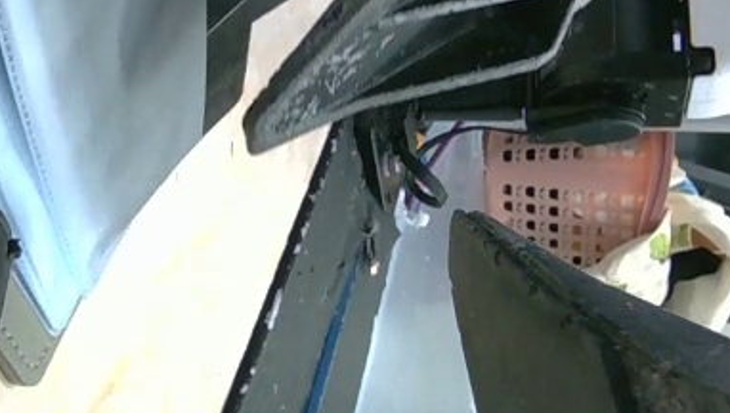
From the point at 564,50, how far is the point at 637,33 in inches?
1.32

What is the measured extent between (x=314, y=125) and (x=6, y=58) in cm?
7.1

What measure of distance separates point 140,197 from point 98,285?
25 millimetres

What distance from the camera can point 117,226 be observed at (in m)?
0.176

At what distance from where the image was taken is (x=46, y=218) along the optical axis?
0.493ft

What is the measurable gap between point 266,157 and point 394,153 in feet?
0.546

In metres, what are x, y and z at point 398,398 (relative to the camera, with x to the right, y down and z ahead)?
(0.017, 0.110, 0.504)

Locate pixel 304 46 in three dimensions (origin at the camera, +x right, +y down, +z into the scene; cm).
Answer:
(-1.2, -3.1, 16.0)

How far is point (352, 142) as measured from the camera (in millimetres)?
403

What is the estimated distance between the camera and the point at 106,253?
6.87 inches

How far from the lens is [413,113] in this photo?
47.9cm

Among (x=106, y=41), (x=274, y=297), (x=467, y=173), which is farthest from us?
(x=467, y=173)

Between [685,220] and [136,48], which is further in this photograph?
[685,220]

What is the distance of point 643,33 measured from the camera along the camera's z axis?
0.420 metres

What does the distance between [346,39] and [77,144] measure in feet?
0.184

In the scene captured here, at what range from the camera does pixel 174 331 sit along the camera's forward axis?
0.230 metres

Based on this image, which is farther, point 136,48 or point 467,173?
point 467,173

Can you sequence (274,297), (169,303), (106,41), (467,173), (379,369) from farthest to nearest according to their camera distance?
(467,173) → (379,369) → (274,297) → (169,303) → (106,41)

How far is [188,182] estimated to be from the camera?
9.14 inches

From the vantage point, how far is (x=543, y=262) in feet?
0.398

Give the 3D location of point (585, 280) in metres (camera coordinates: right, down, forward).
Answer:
(0.028, 0.009, 0.116)

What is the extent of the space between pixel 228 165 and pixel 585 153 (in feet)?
2.271

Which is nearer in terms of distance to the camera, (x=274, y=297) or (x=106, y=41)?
(x=106, y=41)
